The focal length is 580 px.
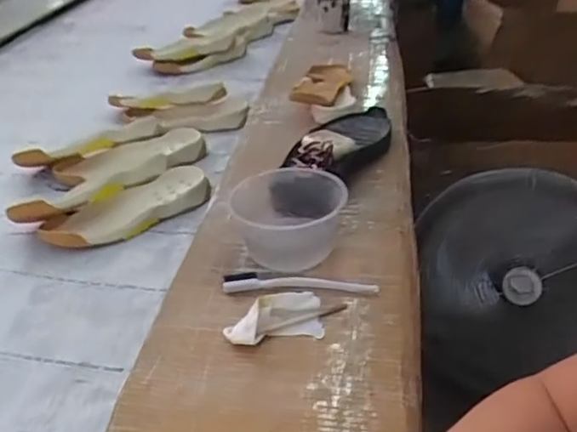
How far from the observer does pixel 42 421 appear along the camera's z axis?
21.93 inches

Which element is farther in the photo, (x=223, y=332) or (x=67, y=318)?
(x=67, y=318)

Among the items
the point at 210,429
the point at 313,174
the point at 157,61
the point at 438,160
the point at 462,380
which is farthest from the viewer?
the point at 157,61

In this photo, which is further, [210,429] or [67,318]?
[67,318]

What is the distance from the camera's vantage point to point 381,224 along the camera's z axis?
29.45 inches

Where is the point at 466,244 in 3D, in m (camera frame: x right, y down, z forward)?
(0.383, 0.061, 1.240)

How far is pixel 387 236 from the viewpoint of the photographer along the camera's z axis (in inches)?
28.62

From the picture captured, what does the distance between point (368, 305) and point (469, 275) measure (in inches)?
27.38

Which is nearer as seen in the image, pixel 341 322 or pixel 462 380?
pixel 341 322

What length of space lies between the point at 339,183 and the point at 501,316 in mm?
700

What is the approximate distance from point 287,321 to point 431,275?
72.6cm

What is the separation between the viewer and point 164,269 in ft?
2.469

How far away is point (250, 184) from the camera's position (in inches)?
28.24

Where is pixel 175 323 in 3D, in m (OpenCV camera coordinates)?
(-0.118, 0.113, 0.606)

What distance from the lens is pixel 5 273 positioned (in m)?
0.763

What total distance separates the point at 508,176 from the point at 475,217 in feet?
0.423

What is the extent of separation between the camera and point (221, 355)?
0.568 m

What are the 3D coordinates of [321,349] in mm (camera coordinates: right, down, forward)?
(32, 130, 565)

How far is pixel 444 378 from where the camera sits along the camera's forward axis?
1197mm

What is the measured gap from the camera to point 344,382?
0.532 meters

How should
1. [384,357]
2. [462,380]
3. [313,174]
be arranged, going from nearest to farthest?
1. [384,357]
2. [313,174]
3. [462,380]

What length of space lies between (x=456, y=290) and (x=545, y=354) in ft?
0.715
